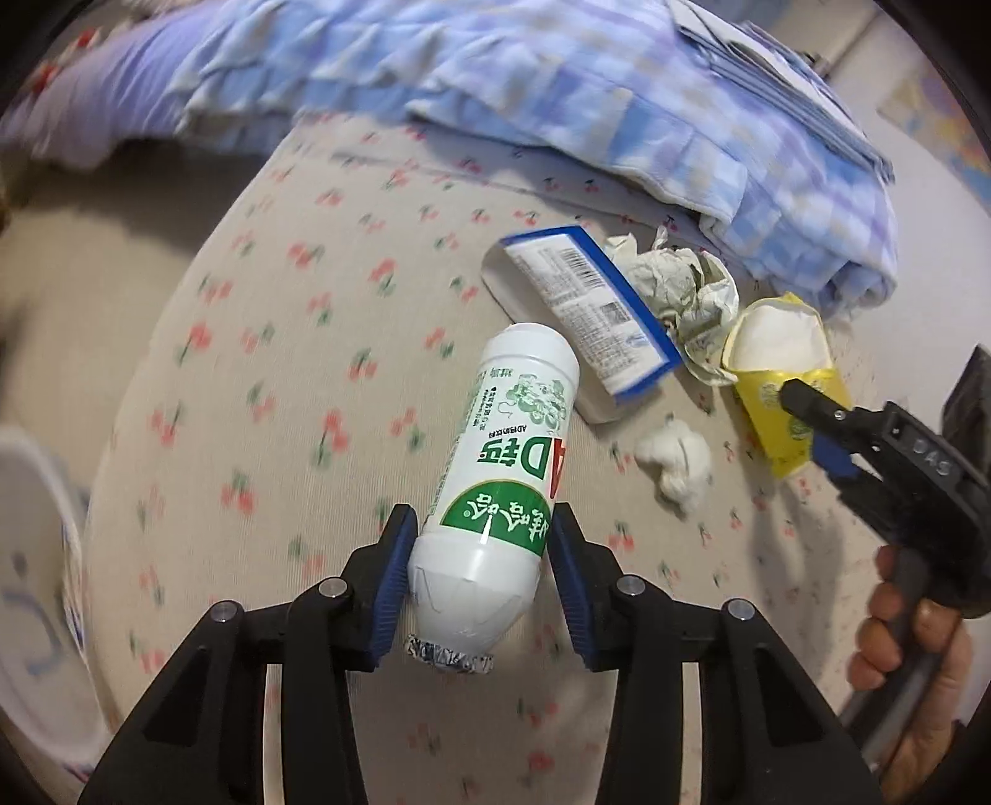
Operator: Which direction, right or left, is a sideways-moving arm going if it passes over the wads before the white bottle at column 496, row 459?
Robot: left
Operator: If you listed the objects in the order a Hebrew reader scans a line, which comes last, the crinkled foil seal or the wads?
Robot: the crinkled foil seal
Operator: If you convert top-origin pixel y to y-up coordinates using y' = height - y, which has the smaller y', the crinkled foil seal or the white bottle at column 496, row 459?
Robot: the crinkled foil seal
